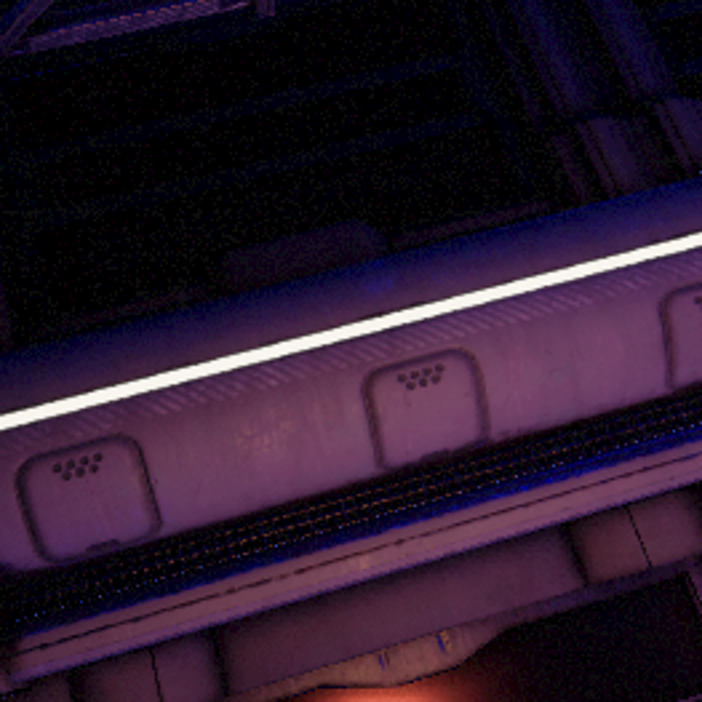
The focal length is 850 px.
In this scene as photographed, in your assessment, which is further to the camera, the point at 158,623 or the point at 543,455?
the point at 543,455

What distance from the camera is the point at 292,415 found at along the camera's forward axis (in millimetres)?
4458

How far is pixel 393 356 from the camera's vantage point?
4.56 m

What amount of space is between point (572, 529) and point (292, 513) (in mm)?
1871

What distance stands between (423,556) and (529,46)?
3.82 metres

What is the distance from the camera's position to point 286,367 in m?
4.50

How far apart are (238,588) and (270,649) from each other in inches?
34.9

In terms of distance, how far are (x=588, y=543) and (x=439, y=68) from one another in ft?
11.9

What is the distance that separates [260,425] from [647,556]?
2549mm

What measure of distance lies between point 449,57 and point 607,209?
2233 mm

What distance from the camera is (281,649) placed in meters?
5.19

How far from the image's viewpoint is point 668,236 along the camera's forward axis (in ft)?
16.2

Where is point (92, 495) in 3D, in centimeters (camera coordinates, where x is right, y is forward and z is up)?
(-132, 432, -72)

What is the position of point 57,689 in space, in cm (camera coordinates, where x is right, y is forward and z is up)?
(-161, 471, -182)

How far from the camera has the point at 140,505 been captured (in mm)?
4392

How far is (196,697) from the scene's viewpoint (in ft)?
16.4

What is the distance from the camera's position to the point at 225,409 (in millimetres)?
4404

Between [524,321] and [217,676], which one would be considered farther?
[217,676]

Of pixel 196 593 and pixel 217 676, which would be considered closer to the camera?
pixel 196 593

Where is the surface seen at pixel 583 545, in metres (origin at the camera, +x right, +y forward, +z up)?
(1.41, 5.49, -1.17)

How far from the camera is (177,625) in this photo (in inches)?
174
